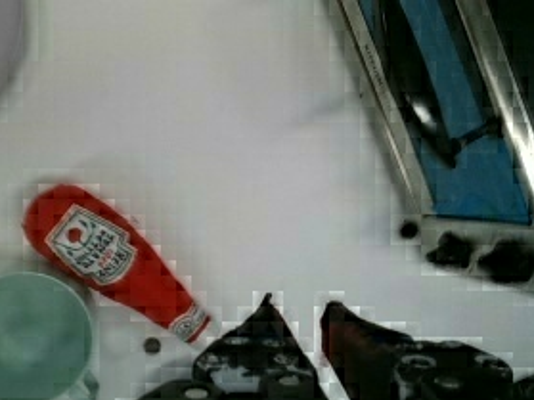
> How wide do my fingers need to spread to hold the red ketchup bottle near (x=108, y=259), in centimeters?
About 5.2 cm
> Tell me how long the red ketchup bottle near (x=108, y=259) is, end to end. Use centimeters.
About 16.6 cm
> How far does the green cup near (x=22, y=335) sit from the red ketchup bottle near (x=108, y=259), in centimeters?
About 9.5 cm
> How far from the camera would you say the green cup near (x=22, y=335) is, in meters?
About 0.462 m
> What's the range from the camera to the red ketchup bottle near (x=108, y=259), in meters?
About 0.443 m
